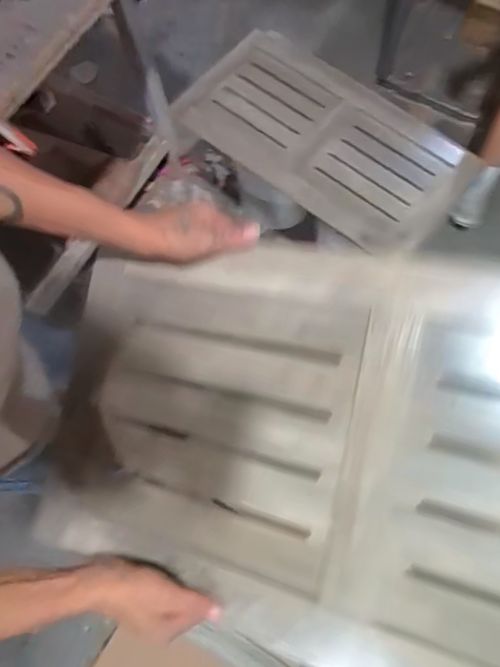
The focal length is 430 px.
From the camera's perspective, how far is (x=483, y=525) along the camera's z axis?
0.38 m

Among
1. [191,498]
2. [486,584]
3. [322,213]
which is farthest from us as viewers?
[322,213]

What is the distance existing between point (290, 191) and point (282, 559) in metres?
0.94

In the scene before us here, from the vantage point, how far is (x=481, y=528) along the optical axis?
37.9 centimetres

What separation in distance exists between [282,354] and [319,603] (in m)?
0.23

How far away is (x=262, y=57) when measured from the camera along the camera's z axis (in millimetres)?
1195

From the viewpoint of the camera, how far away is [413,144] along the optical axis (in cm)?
110.6

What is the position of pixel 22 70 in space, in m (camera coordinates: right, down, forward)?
(-0.395, -0.459, 0.767)

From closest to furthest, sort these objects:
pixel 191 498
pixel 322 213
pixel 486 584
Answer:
pixel 486 584, pixel 191 498, pixel 322 213

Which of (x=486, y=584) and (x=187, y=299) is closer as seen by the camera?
(x=486, y=584)

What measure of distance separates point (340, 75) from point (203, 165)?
63.5 cm

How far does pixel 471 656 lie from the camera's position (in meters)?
0.36

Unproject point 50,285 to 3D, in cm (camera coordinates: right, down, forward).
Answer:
(-63.6, -15.6, 142.2)

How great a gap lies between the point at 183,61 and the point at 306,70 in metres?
0.83

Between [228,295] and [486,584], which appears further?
[228,295]

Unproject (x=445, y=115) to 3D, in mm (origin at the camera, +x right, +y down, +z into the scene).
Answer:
(742, -826, 1588)

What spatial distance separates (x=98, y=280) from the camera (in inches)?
22.24

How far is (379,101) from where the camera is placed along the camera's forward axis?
1165 mm

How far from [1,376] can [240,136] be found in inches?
35.79

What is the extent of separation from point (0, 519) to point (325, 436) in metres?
1.29

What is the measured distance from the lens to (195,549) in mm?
465

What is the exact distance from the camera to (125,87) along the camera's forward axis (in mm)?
1473

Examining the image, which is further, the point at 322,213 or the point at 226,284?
the point at 322,213
